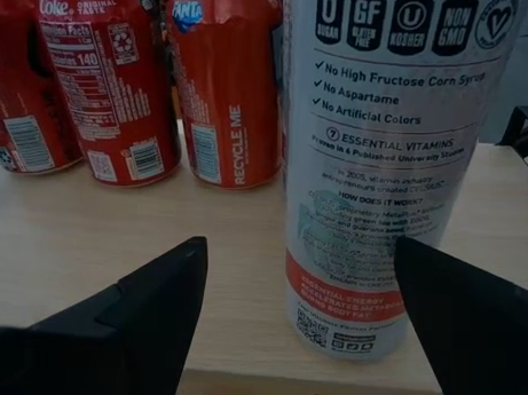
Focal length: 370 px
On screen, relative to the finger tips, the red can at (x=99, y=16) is higher.
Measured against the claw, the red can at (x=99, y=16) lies left.
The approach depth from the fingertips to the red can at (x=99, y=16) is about 11 cm.
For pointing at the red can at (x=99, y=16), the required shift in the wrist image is up.
